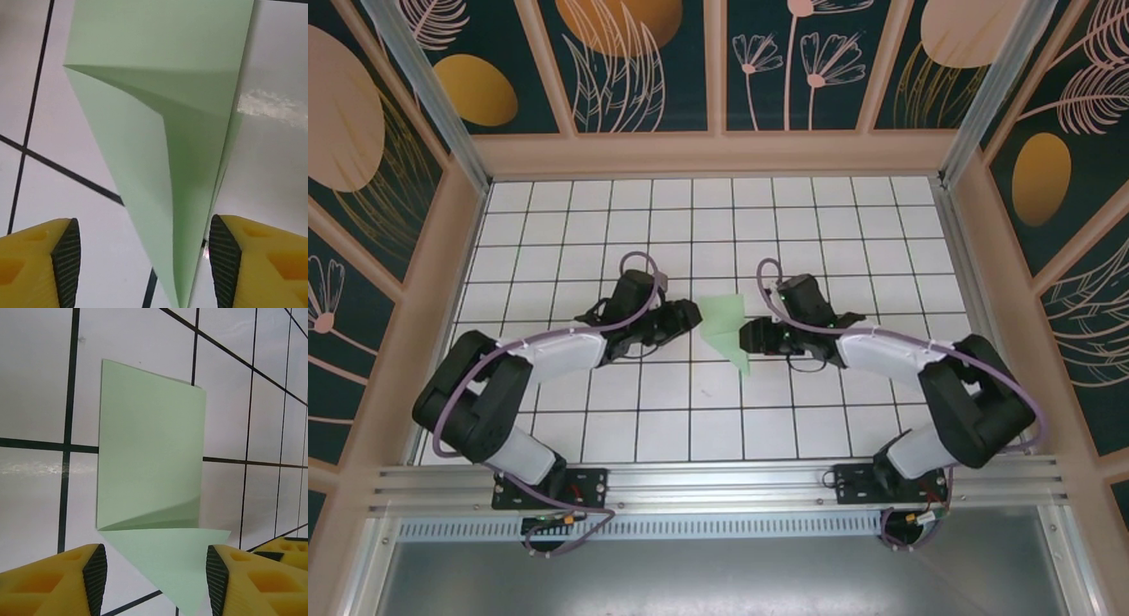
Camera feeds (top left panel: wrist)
How far should I advance the hand so its fingertips are level with the paper @ (164, 9)? (Unit: cm) No need to be exact. Tell me briefly. -> Close to 9 centimetres.
up or down, tool frame, gripper line to the paper @ (164, 9), how far
(Unit: cm) No need to be exact. Answer in a sentence. -> Go 4 centimetres up.
Looking at the image, how far left or right of the fingertips is the paper @ (164, 9)? (Unit: cm) No need to be exact. Tell me briefly. -> 1 centimetre right or so.
